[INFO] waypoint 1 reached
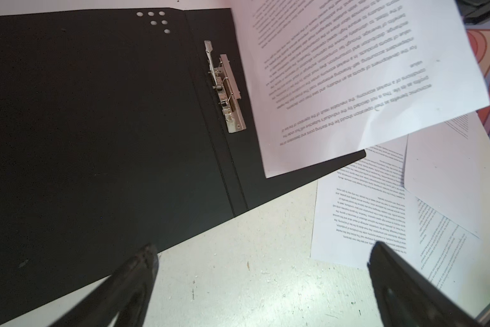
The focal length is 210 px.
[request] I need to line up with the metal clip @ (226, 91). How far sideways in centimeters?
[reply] left: 5.0 centimetres
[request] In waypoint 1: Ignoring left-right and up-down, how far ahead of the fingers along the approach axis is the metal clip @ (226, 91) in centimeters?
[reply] 25.4 centimetres
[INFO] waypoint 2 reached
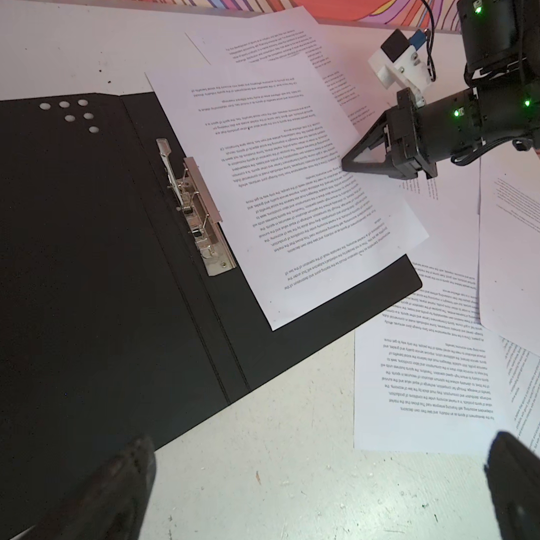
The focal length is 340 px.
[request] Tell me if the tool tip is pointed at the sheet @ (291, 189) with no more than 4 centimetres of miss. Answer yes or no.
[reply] yes
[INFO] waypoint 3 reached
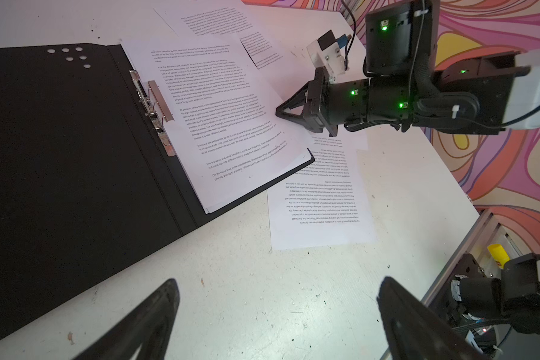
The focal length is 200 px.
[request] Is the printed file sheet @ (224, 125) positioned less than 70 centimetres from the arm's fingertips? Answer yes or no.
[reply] yes
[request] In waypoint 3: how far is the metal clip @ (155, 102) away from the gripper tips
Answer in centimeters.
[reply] 31.0 centimetres
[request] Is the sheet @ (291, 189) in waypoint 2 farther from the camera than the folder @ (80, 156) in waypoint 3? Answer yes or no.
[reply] yes
